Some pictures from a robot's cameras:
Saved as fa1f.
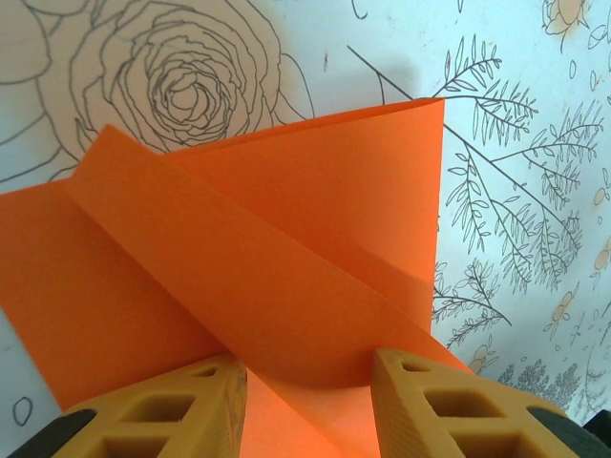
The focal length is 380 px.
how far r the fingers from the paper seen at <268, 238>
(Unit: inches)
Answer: 1.5
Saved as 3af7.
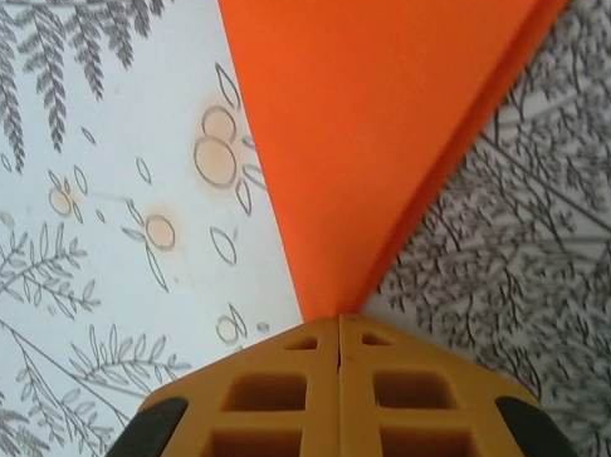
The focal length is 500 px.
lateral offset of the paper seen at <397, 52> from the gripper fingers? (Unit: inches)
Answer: 0.4 right
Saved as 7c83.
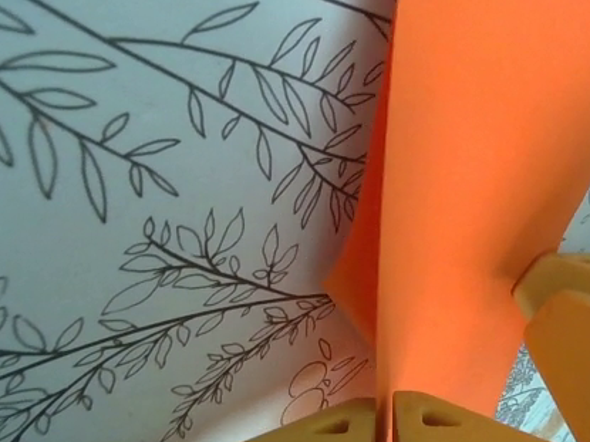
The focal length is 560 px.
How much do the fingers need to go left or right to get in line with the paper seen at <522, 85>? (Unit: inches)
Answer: 1.0 right
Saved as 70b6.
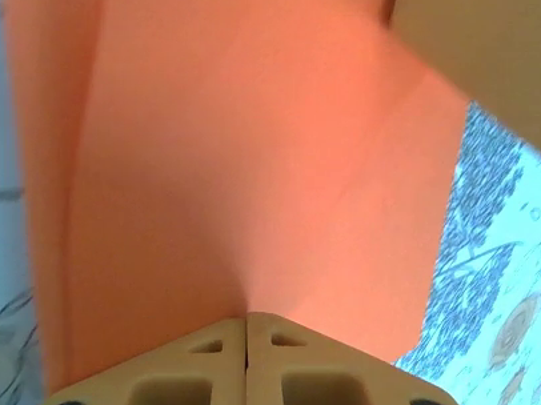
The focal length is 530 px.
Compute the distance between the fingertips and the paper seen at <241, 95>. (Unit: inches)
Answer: 1.8
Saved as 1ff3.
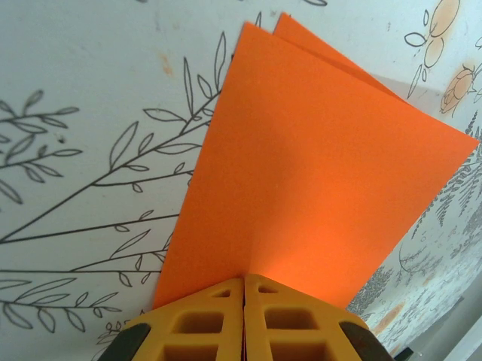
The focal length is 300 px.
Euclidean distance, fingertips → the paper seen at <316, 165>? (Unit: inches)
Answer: 1.8
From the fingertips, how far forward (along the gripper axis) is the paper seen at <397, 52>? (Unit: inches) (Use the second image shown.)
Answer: 0.4
